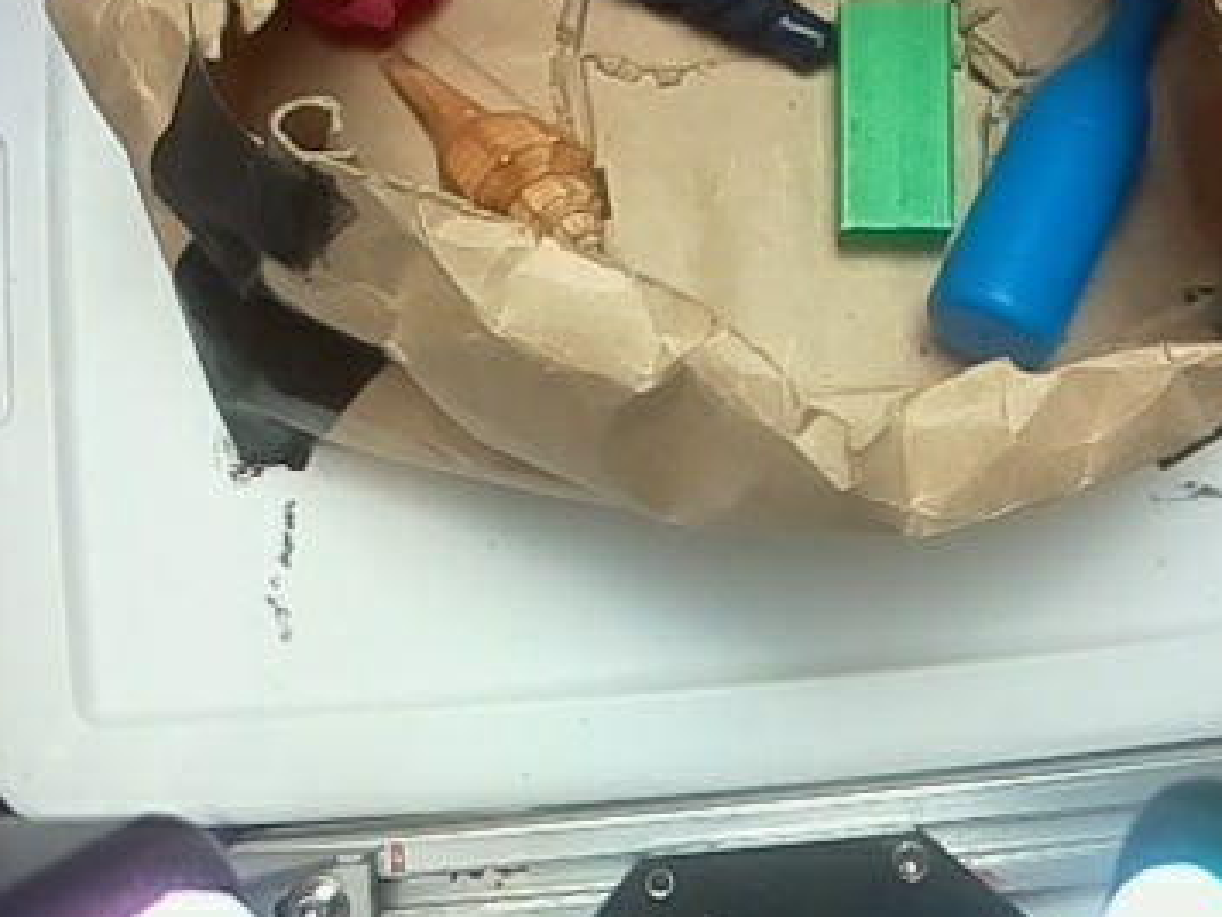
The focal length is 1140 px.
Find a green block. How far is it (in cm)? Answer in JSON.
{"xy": [897, 42], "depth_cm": 28.4}
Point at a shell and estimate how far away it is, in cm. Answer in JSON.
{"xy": [502, 159], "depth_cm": 26.6}
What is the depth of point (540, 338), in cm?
18.0
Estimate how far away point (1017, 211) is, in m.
0.27
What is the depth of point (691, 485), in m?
0.20
